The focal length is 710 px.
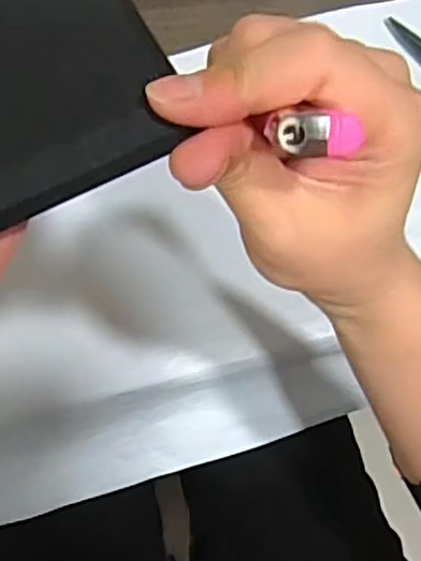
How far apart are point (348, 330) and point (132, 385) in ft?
0.79

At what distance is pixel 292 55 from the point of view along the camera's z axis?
0.617ft

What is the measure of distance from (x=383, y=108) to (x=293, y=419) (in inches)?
14.78

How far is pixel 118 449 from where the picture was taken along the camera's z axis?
525 millimetres

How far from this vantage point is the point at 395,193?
0.22 meters

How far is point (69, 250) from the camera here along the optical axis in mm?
521

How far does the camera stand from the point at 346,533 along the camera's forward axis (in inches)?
20.68

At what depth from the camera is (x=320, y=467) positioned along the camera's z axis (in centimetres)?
53.3

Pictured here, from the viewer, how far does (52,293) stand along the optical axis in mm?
511

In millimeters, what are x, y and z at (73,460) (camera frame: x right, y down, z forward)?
(-97, 130, 512)

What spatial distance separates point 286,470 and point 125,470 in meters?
0.12

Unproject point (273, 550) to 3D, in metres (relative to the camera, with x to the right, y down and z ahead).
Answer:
(0.051, 0.219, 0.565)

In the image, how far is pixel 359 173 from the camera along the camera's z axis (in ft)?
0.72

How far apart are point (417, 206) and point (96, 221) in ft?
0.79

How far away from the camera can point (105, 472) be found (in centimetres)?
52.7

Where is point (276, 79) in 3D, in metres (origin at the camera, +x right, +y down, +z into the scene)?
(0.018, -0.052, 0.189)
